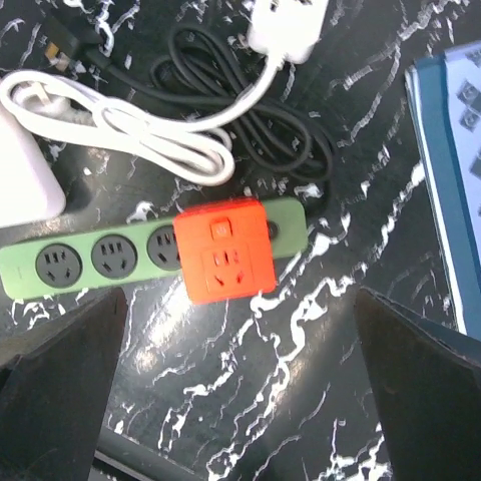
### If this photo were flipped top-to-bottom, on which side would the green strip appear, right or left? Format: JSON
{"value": "left"}

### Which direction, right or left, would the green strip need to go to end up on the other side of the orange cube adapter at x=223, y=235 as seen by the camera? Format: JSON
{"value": "right"}

